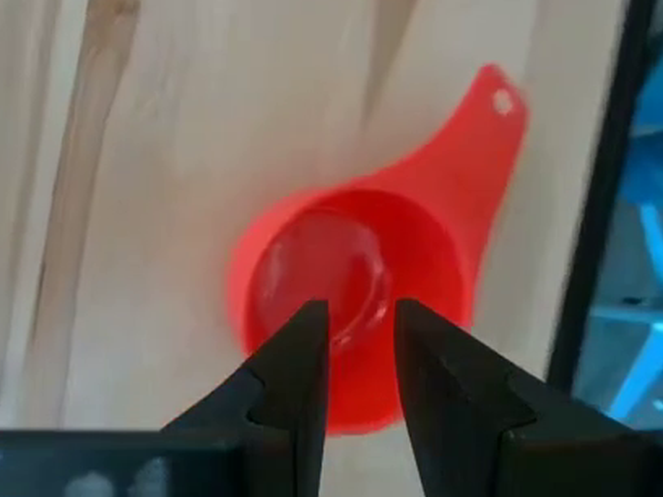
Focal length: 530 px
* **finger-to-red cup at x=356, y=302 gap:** 4.1 inches
